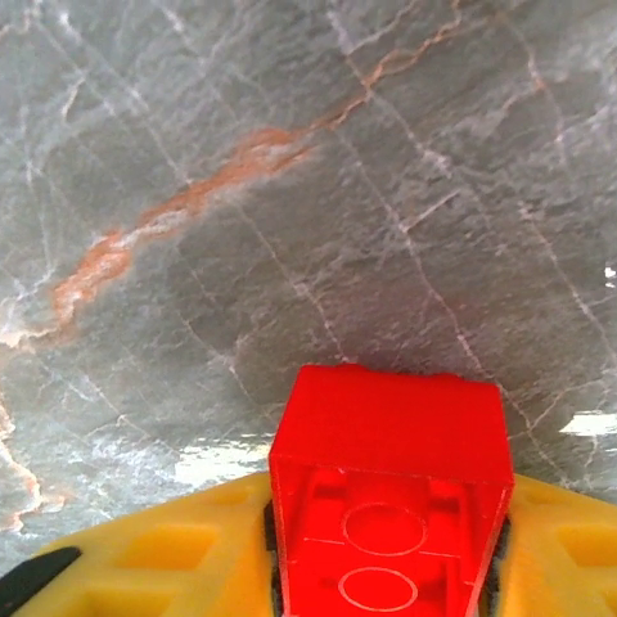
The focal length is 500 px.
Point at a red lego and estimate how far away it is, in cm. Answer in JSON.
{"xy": [392, 474], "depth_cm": 6.5}
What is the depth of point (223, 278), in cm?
7.9
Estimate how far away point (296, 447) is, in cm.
6.6
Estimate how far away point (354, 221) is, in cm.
7.2
